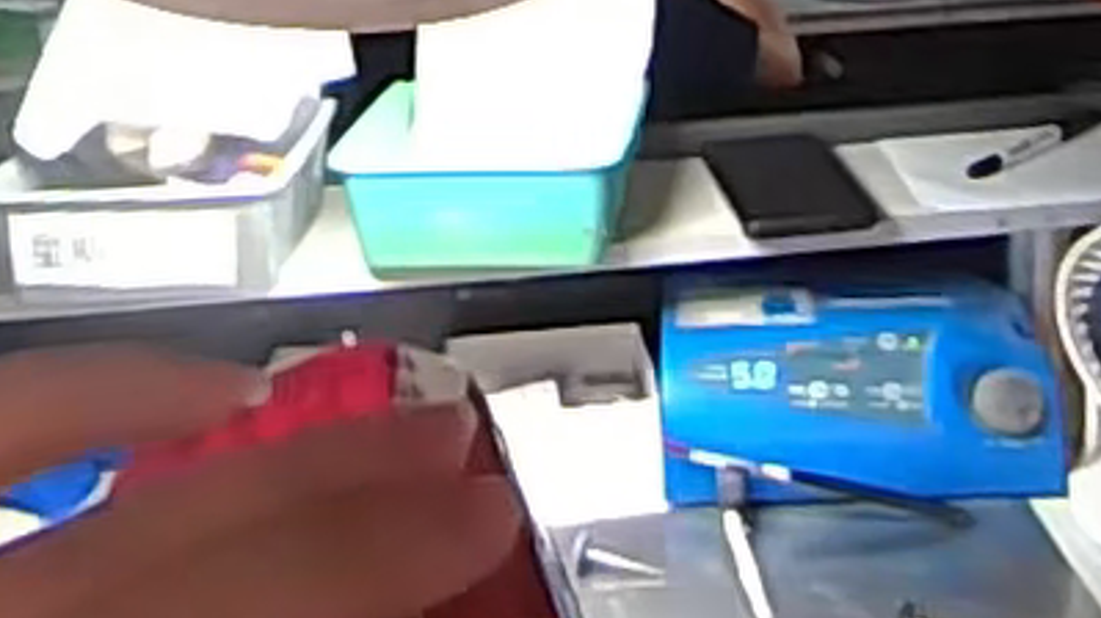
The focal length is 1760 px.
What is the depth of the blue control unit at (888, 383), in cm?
104.8
